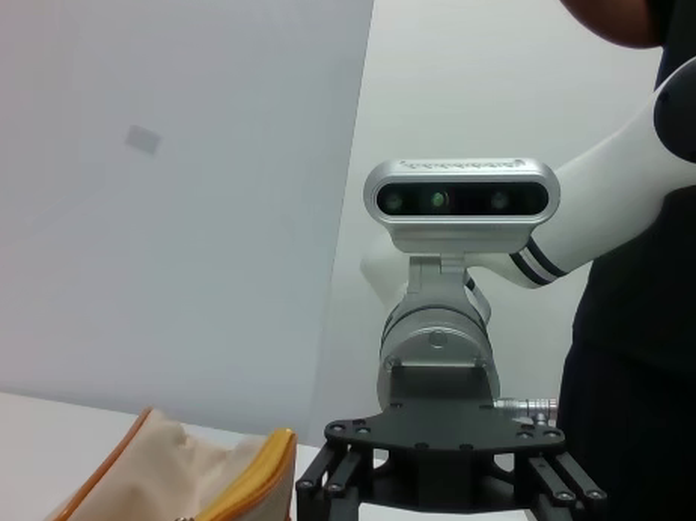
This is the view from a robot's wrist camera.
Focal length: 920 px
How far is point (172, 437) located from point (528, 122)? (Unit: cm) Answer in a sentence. The direct distance between point (172, 437) and point (528, 122) works out to 161.7 centimeters.
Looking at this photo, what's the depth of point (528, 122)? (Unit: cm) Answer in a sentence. Relative to the camera, point (528, 122) sits at a depth of 192.3 centimeters.
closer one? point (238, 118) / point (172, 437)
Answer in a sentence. Point (238, 118) and point (172, 437) differ in depth, and the closer of them is point (172, 437).
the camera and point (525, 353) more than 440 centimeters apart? nope
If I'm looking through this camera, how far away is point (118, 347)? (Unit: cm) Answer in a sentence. Looking through the camera, point (118, 347) is about 90.2 centimeters away.
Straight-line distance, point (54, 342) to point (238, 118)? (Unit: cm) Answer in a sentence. The distance of point (54, 342) from point (238, 118) is about 28.7 centimeters.
